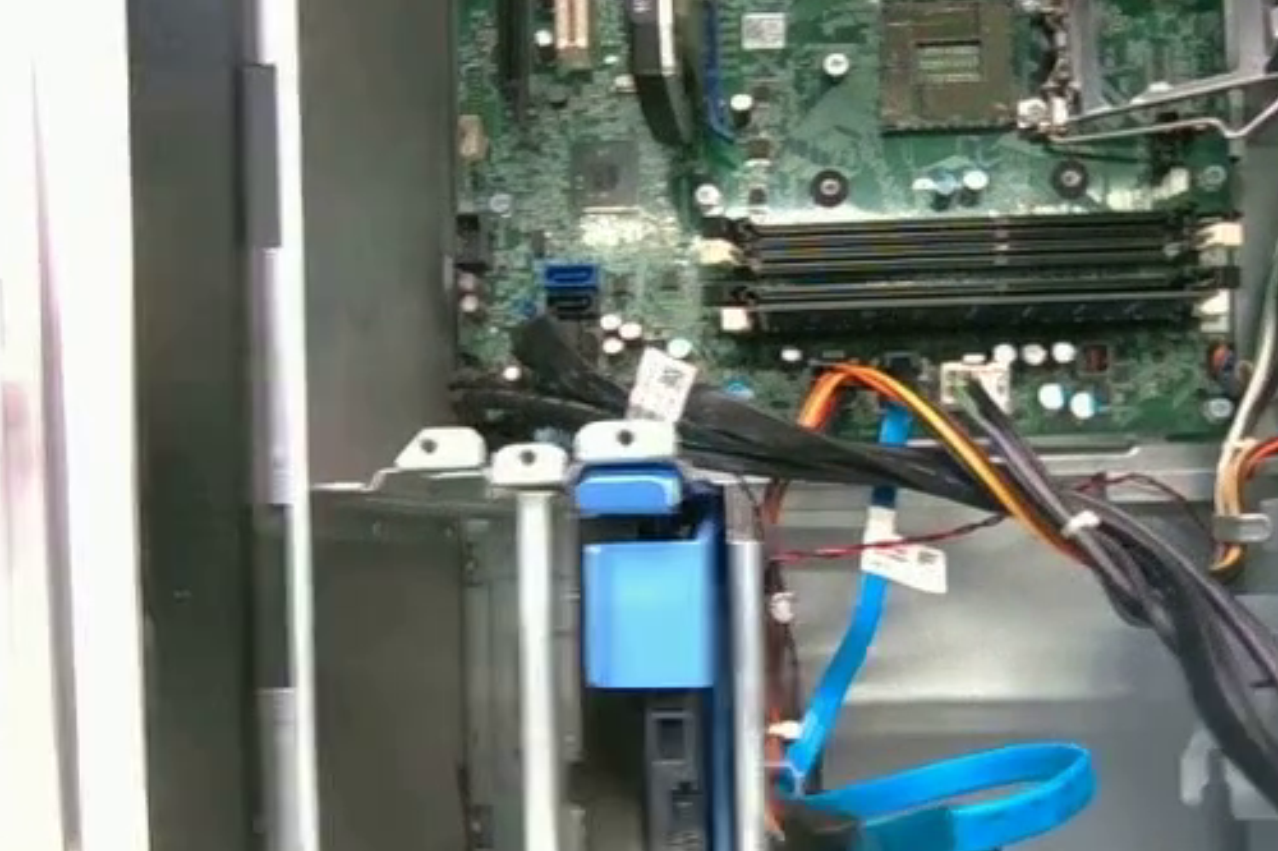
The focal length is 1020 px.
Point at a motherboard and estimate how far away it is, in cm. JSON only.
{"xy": [762, 154], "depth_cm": 31.9}
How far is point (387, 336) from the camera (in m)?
0.26
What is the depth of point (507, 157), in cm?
32.4
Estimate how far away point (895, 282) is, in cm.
31.3
